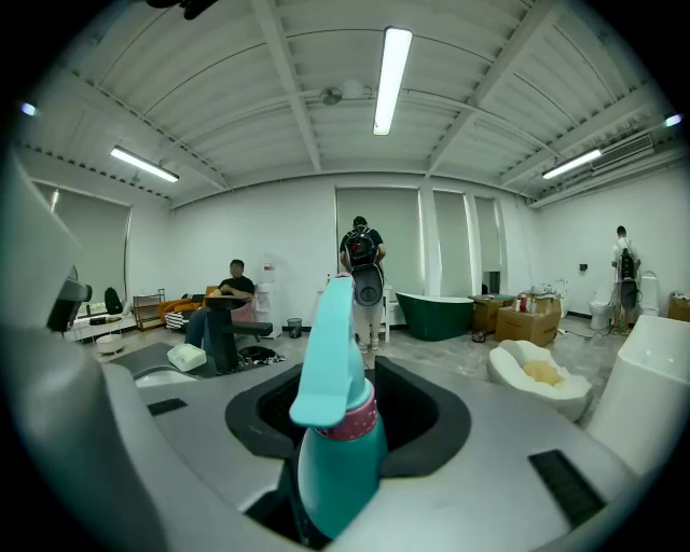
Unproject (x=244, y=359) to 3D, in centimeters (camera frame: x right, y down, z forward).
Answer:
(-112.1, 89.2, 148.4)

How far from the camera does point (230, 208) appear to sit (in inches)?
107.37

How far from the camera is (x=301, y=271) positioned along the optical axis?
275.7 cm

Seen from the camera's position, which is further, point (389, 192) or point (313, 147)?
point (389, 192)

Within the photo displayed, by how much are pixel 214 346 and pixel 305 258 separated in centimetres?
255.2

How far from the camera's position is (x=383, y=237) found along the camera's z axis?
2.813 metres

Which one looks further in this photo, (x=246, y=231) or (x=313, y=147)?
(x=246, y=231)

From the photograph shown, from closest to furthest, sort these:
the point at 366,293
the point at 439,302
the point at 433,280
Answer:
the point at 366,293, the point at 439,302, the point at 433,280

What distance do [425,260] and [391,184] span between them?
4.998ft

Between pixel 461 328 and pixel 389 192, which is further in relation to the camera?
pixel 389 192

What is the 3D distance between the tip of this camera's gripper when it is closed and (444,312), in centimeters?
243.8

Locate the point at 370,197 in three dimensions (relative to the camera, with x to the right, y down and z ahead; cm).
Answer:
(41.8, -146.4, 280.5)

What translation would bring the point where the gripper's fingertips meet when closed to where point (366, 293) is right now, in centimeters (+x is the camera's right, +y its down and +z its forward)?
(20.0, 12.0, 158.7)

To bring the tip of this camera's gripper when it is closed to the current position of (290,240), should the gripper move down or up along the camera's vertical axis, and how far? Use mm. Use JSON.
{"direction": "up", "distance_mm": 695}

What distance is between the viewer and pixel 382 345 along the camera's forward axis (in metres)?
2.125

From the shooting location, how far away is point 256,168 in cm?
241.8

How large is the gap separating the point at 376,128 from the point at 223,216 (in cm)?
315.2

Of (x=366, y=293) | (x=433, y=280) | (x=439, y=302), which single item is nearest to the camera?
(x=366, y=293)

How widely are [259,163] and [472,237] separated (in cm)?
416.9

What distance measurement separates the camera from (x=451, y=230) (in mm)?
2724

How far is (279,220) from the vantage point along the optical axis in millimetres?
2741

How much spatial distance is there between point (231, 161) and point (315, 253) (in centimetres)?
222.7

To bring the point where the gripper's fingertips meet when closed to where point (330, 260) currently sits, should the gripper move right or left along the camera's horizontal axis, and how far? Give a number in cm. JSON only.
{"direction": "left", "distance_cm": 28.7}

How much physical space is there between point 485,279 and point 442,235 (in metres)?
1.442

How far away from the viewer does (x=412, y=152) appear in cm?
222.5

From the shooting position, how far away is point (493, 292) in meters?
2.858

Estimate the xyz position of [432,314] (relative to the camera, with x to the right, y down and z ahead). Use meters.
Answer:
(1.169, 0.508, 2.060)
